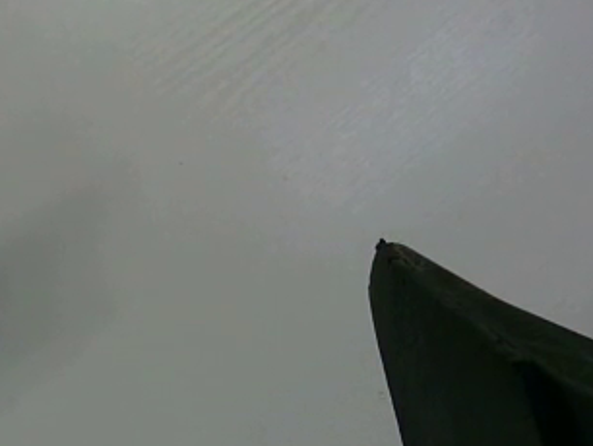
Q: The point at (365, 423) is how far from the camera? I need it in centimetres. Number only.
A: 39.1
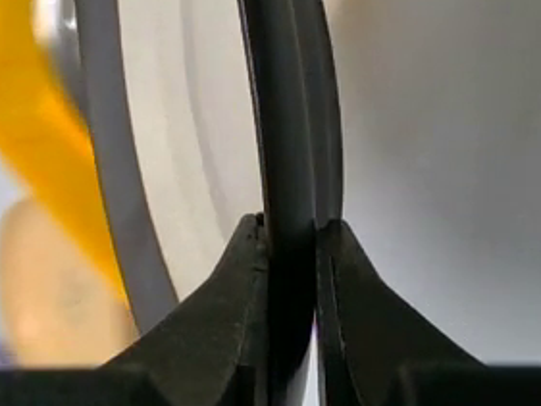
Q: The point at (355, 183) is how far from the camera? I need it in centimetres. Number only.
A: 43.8
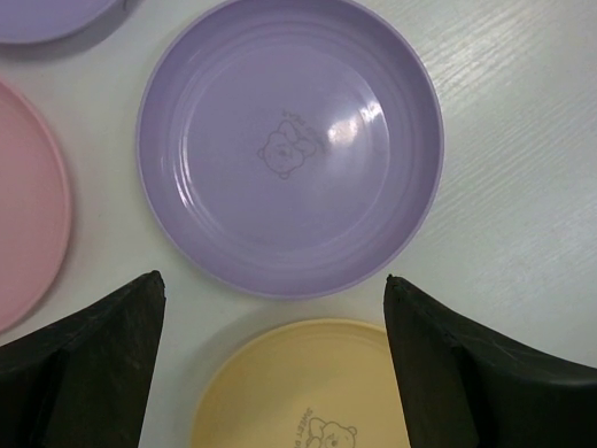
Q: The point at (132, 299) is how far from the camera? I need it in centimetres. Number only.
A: 11.6
